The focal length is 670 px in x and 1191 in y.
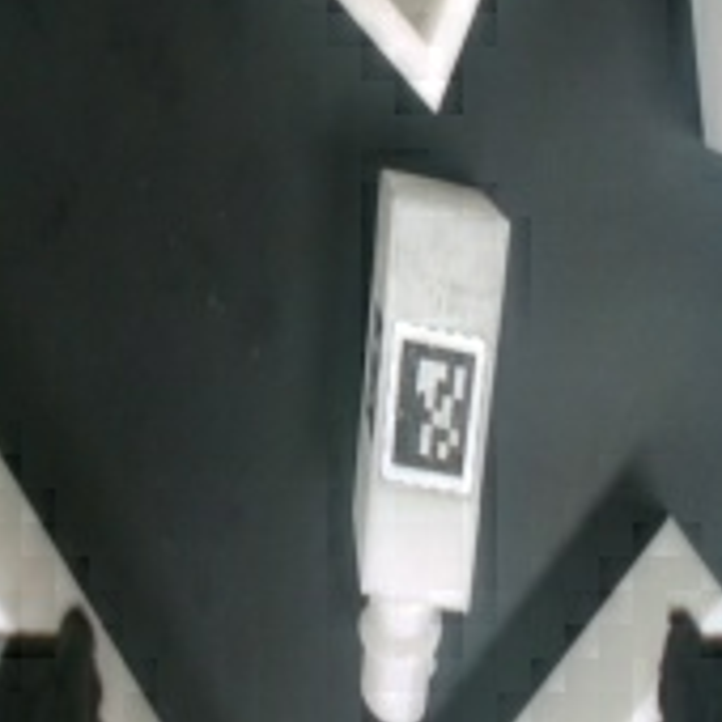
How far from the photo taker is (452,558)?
0.182 m

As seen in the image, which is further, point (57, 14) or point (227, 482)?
point (227, 482)

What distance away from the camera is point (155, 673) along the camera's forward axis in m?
0.213

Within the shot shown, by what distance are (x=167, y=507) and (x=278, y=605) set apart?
38 millimetres

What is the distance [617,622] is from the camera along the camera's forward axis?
21.6cm

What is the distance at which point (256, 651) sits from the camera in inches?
8.44

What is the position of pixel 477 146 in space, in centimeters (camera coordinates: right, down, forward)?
(3.4, -3.5, 19.6)

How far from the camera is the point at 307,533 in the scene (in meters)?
0.210

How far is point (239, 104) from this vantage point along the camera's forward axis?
0.187 meters

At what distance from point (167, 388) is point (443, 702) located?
105 mm

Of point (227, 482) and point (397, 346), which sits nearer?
point (397, 346)

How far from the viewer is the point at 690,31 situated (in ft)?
0.643

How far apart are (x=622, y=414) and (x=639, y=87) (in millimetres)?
57

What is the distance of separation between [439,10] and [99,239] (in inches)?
4.03

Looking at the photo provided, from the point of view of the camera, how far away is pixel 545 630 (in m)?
0.223

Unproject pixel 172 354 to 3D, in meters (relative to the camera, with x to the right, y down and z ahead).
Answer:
(-0.056, -0.001, 0.197)
